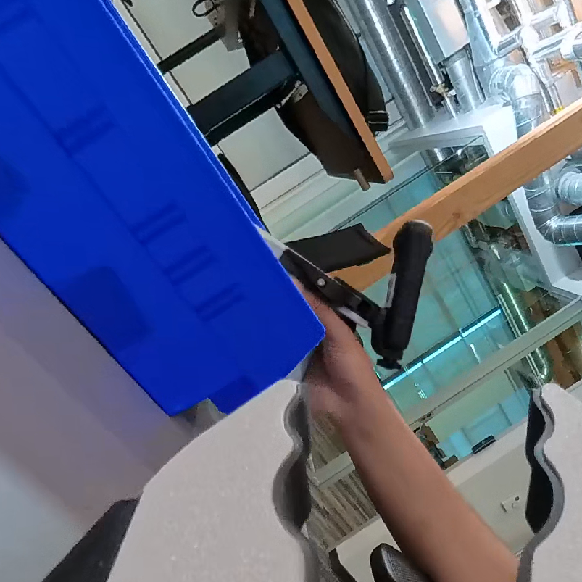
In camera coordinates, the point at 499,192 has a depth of 2.97 meters.
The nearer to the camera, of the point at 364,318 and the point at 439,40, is the point at 364,318.
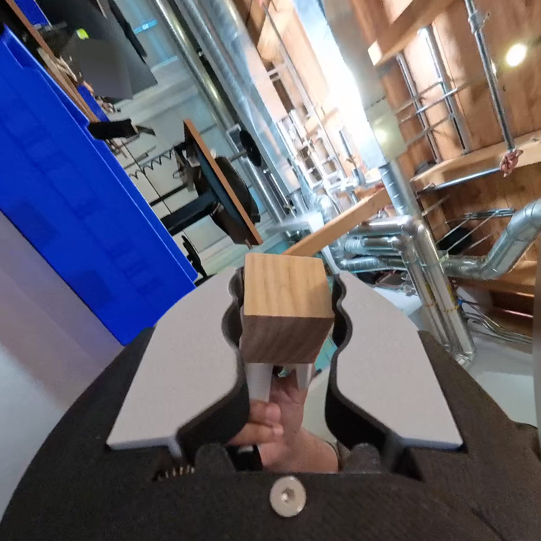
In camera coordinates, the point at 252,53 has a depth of 4.54 meters.
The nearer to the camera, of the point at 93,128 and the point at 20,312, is the point at 20,312.
